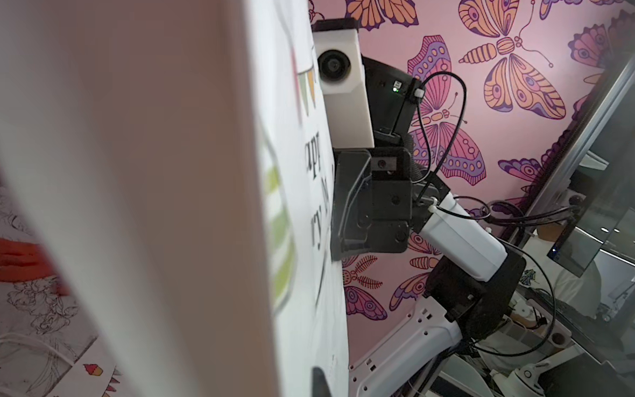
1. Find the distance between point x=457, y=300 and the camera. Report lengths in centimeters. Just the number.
50.5
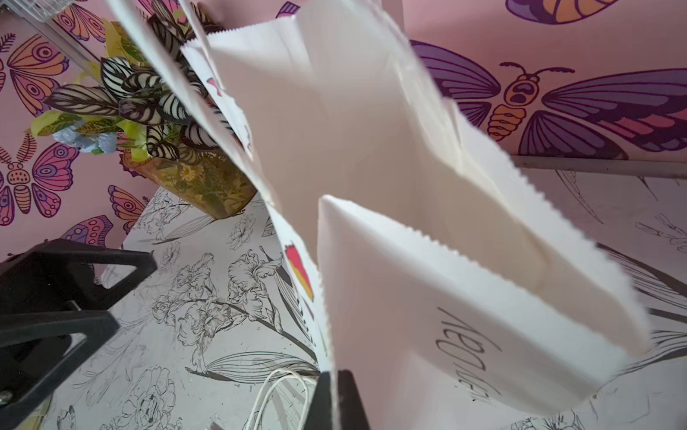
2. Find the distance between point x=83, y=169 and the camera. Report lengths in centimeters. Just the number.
64.8
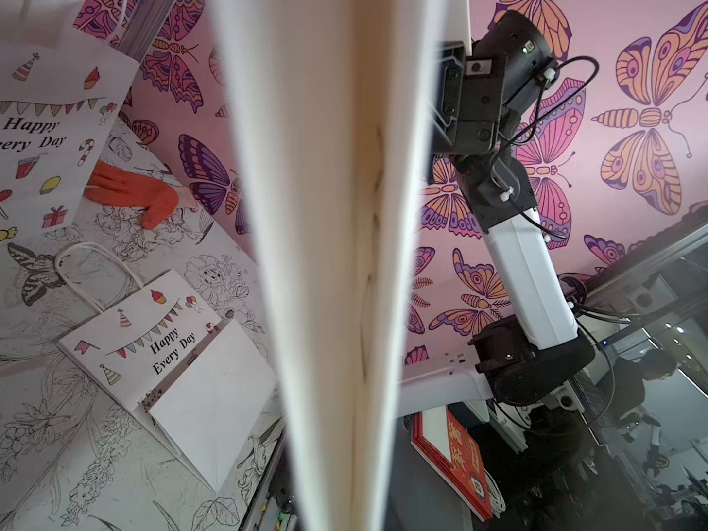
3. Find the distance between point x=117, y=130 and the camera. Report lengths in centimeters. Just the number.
68.2
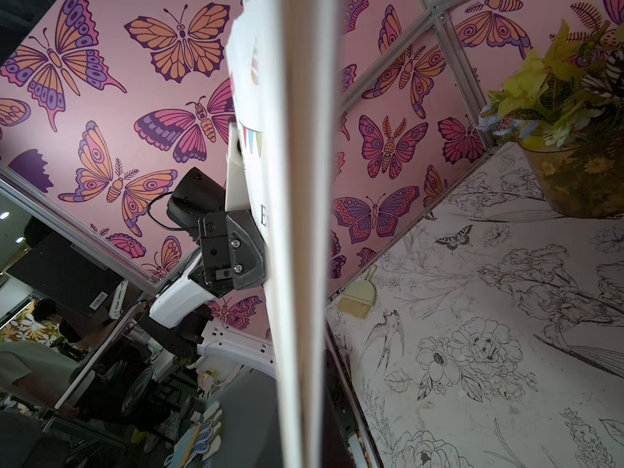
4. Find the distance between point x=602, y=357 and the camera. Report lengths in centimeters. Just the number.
38.6
